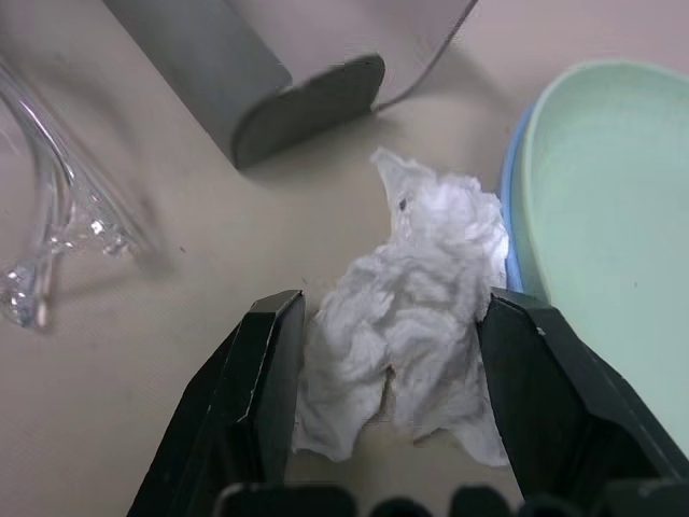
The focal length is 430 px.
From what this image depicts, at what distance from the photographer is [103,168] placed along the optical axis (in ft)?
0.375

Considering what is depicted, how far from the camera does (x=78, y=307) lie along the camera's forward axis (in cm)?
9.9

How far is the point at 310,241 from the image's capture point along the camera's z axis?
12.4 centimetres

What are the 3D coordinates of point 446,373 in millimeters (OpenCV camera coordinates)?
(25, 25, 96)

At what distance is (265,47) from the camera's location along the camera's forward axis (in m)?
0.107

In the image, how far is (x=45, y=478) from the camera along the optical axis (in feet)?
0.279

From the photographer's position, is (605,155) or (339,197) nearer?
(339,197)

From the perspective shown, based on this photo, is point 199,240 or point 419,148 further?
point 419,148

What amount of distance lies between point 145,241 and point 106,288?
1.5 centimetres

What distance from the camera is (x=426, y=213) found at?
0.114 metres

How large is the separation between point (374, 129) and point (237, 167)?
0.054 m

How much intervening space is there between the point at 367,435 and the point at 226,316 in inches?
1.77

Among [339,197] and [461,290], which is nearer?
[461,290]

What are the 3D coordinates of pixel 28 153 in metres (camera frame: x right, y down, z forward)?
(-0.080, -0.028, 0.109)

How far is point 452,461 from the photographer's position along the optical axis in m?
0.102

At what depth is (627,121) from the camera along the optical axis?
0.538ft

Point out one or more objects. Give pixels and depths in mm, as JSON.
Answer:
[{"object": "crumpled tissue", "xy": [416, 319], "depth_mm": 97}]
